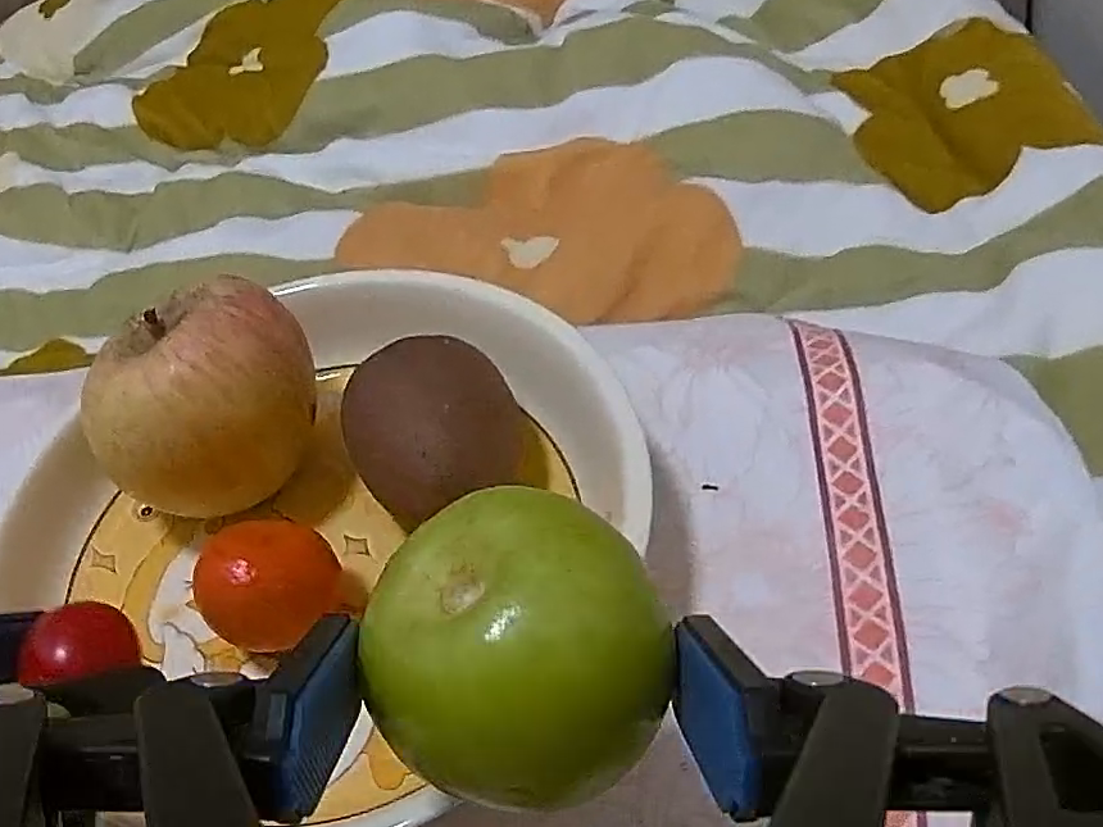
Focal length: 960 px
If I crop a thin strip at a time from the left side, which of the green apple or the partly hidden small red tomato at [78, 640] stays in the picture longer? the green apple
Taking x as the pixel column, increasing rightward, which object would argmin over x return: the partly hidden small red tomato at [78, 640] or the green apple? the partly hidden small red tomato
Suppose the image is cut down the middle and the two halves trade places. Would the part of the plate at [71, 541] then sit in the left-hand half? no
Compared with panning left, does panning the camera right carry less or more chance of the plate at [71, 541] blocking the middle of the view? less
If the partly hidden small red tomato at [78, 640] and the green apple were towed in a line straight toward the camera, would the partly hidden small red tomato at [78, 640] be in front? no
